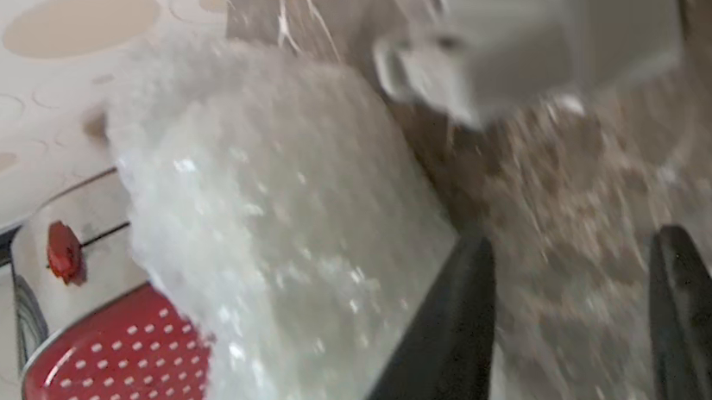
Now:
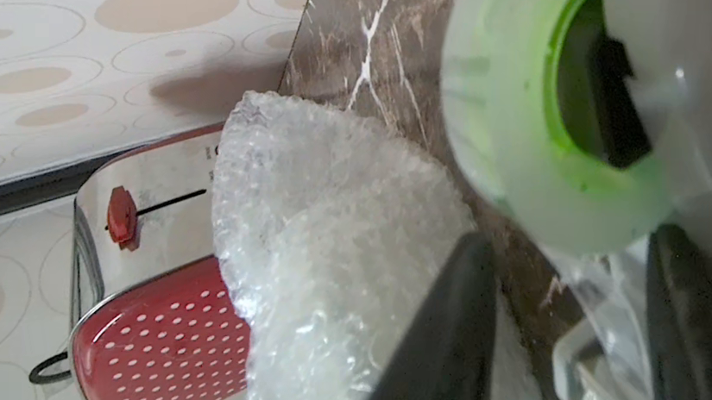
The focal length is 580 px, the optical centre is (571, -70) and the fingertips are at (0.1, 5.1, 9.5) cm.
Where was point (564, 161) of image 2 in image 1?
out of view
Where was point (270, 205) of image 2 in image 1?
[170, 117]
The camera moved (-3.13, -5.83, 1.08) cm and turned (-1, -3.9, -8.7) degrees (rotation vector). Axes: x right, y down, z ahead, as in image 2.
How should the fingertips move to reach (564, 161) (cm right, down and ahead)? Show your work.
Same point in image 1: out of view, so can't triangulate
Depth: about 8.1 cm
Right of the camera: about -0.1 cm
Down from the camera: about 3.0 cm
Offset = (right, down, depth) - fingertips = (-0.1, 3.0, 8.1) - (0.1, 5.1, 9.5) = (-0.2, -2.1, -1.4) cm
Between the fingers? no
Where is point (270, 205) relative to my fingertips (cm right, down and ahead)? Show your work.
Same point in image 1: (170, 117)
Lens distortion: small
With the camera's turn undone = (170, 117) rotated by (1, 3.9, 8.7) degrees = (206, 41)
Shift in y = 41 - 205 = -164 px
Pixels from centre = 41 - (-70) = 111 px
Depth = (focal length * move down - pixels from centre * move ahead) / shift = (580 * (-5.83) - 111 * 1.08) / (-164) = (-3381.4 - 119.88) / (-164) = -3501.28 / (-164) = 21.3 cm
Right of the camera: about -11.1 cm
Down from the camera: about 9.5 cm
Offset = (right, down, depth) - fingertips = (-11.1, 9.5, 21.3) - (0.1, 5.1, 9.5) = (-11.2, 4.4, 11.8) cm
Between the fingers? no
